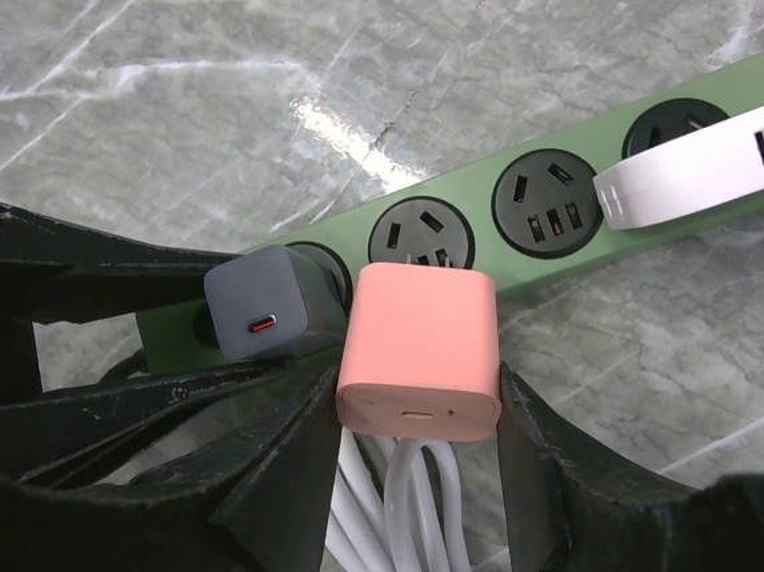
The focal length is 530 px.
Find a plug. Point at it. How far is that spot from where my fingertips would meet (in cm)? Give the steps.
Where the fingertips would meet: at (417, 382), depth ≈ 14.9 cm
Plug: at (422, 360), depth ≈ 13.3 cm
Ahead = object depth - fingertip depth = 13.3 - 14.9 = -1.6 cm
Right of the fingertips ≈ 0.2 cm
Down from the fingertips ≈ -0.7 cm
Straight-line distance = √(ahead² + right² + down²) = √((-1.6)² + 0.2² + (-0.7)²) = 1.8 cm
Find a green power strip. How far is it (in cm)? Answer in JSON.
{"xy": [756, 80], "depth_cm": 16.7}
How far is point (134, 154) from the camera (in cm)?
23.0
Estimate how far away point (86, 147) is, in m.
0.234
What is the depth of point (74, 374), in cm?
23.1
